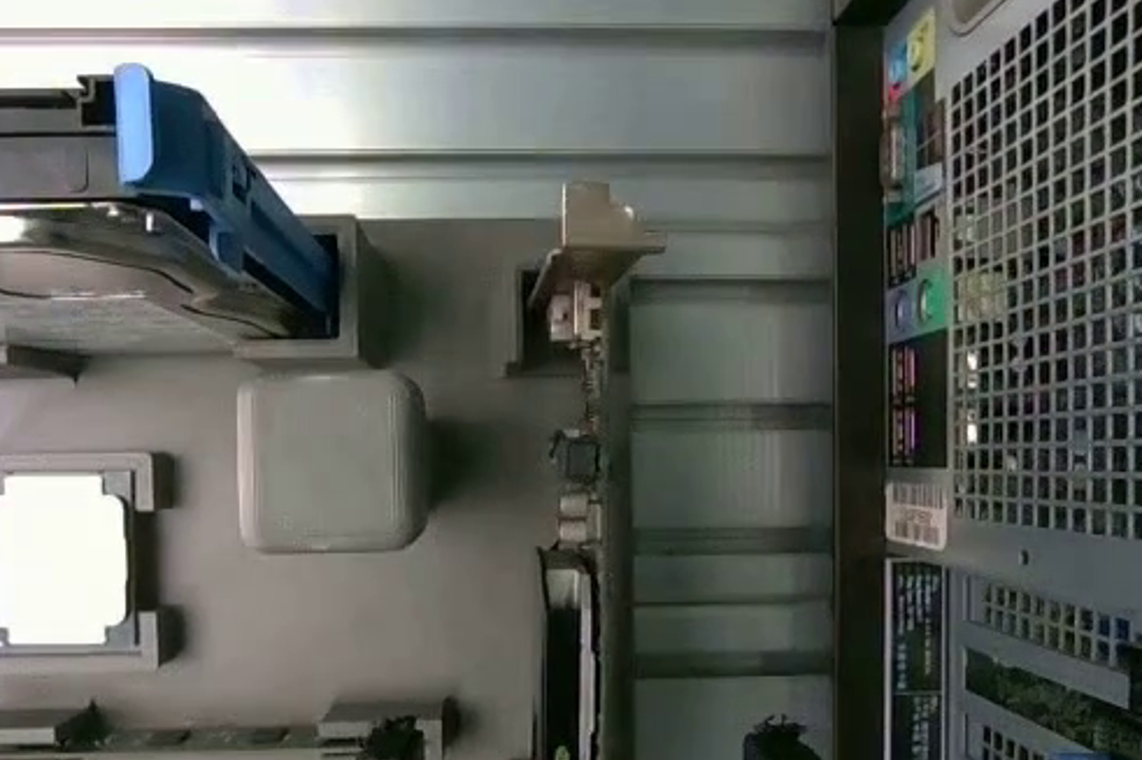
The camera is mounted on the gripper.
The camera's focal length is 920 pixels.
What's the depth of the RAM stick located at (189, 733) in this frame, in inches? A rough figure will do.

It's about 11 in away.

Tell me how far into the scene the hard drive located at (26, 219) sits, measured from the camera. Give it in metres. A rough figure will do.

0.14 m or so.

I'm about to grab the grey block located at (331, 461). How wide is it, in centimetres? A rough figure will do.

Approximately 3 cm.

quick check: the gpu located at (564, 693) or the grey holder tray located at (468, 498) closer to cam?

The gpu is closer to the camera.

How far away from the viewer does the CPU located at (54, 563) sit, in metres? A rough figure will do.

Estimated at 0.27 m.

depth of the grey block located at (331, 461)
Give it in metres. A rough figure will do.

The grey block located at (331, 461) sits about 0.14 m away.

